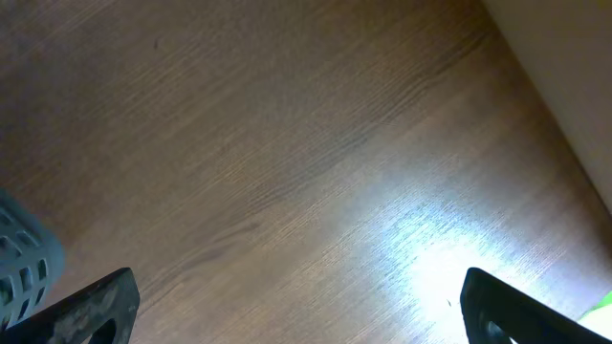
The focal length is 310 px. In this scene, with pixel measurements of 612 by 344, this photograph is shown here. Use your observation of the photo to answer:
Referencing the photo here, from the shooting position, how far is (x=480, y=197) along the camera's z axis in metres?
0.386

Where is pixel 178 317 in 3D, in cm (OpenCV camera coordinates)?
(-13.8, 16.3, 34.1)

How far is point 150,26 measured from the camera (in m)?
0.321

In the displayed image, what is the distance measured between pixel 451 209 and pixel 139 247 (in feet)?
1.196

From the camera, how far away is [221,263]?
0.345 m

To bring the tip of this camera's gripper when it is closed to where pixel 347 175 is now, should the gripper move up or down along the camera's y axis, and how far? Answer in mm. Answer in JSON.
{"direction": "up", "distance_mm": 30}

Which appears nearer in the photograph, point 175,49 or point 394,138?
point 175,49

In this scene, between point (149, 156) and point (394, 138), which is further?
point (394, 138)

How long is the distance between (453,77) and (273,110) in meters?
0.221

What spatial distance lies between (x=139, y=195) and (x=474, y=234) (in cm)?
39.8

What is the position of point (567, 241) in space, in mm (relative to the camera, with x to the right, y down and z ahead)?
(350, 93, 407)

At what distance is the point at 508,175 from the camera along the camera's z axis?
0.390m

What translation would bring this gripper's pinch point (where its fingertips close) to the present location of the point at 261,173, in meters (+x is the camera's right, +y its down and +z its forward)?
(-0.046, -0.032, 0.251)

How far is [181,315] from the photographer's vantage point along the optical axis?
13.44 inches

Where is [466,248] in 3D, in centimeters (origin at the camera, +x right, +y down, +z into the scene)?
(20.4, 9.8, 38.7)

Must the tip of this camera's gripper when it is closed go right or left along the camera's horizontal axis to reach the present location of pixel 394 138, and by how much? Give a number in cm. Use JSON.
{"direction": "right", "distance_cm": 10.8}

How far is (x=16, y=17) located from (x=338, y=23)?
0.325m

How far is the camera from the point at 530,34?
0.348 metres

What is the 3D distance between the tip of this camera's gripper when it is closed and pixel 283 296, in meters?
0.285

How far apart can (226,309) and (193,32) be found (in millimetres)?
305

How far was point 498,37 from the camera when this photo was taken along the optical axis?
1.241ft

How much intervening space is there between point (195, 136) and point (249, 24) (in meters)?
0.134

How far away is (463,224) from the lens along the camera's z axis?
384 mm

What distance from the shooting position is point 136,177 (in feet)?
1.071
